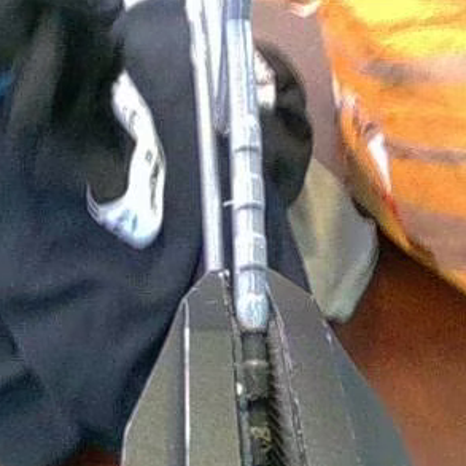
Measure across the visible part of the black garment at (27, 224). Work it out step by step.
Real size ≈ 20.5 cm
Edges: (5, 98), (69, 454)
Apparent size = √((69 − 5)² + (454 − 98)²) = 362 px
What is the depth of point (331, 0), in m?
0.35
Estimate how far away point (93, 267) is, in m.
0.34
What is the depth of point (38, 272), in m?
0.33
